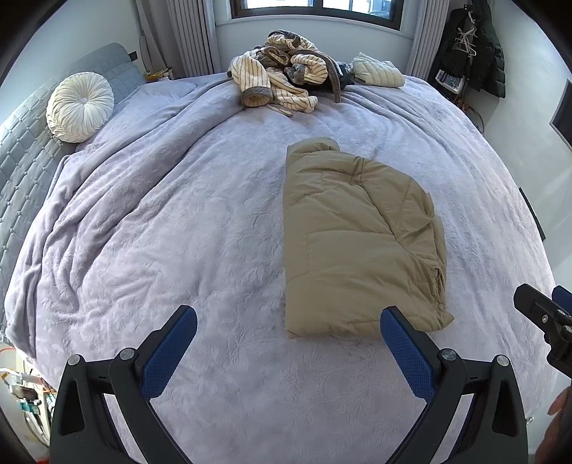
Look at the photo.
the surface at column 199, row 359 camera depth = 11.1 inches
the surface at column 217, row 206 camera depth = 17.4 inches
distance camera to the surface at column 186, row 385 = 10.1 inches
